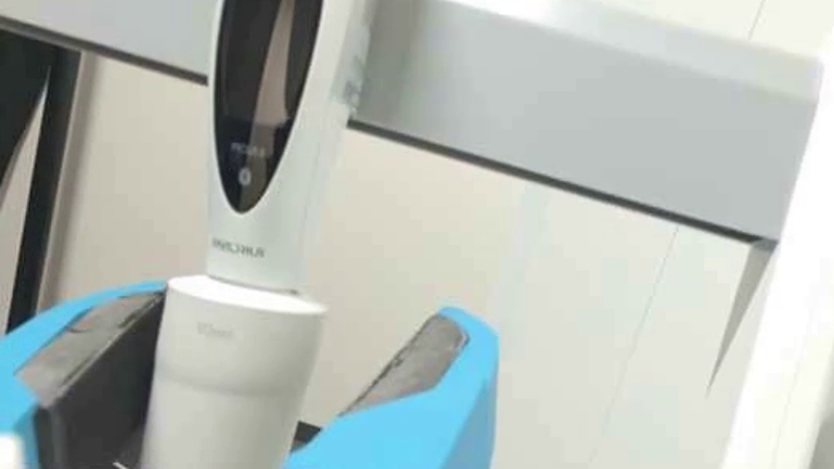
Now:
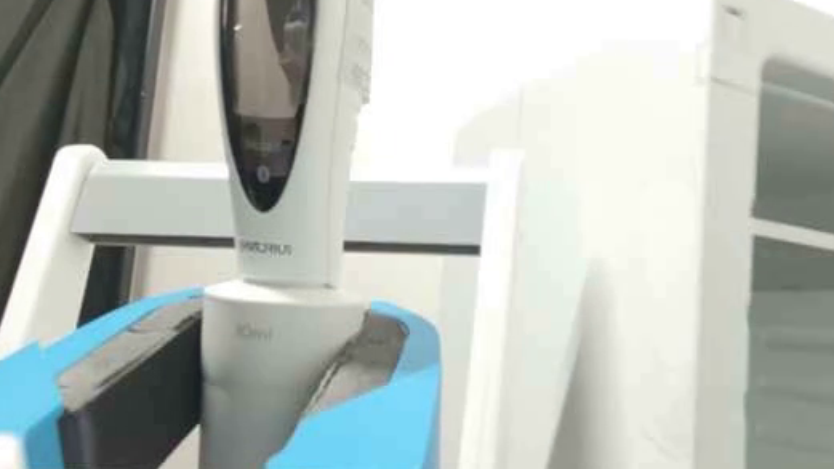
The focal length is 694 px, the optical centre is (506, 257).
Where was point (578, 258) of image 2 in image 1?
out of view
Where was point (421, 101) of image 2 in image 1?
out of view
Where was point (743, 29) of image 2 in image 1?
out of view
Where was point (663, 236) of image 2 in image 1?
out of view
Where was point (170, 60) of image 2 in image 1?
out of view
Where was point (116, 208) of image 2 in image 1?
out of view
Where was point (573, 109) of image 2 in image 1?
out of view
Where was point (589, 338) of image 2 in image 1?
out of view
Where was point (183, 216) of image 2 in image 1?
[144, 10]
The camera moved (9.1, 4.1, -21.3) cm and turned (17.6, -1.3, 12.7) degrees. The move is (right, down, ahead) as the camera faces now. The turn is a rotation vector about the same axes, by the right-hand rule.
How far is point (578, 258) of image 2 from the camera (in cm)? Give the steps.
Match in image 1: out of view, so can't triangulate
Depth: about 43.9 cm
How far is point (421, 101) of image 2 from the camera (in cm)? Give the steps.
Match in image 1: out of view, so can't triangulate
Depth: about 124.2 cm
